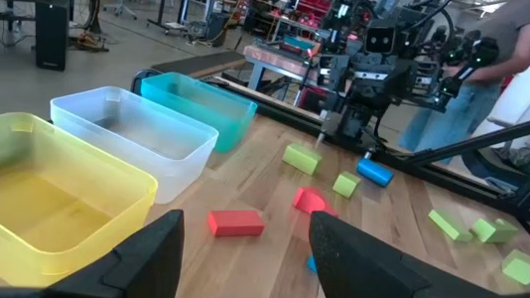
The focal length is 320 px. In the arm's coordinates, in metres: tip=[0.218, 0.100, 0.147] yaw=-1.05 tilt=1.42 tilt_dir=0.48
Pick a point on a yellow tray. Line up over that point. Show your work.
Yellow tray: at (30, 199)
Going straight down, the gripper lands: below the picture
Error right in the picture ≈ -0.170 m
Error up in the picture ≈ 0.180 m
Picture right, in the arm's axes = (cos(yaw), sin(yaw)) = (cos(-1.05), sin(-1.05)) = (0.498, -0.867)
Picture up, in the arm's axes = (-sin(yaw), cos(yaw)) = (0.867, 0.498)
Move = error right × picture right + error up × picture up = -0.170 × (0.498, -0.867) + 0.180 × (0.867, 0.498) = (0.071, 0.237) m
Goal = tip + move = (0.218, 0.100) + (0.071, 0.237) = (0.289, 0.337) m
Length of the move = √(0.071² + 0.237²) = 0.247 m
Lined up to begin with (within 0.02 m)? 0.247 ≥ 0.02, so no
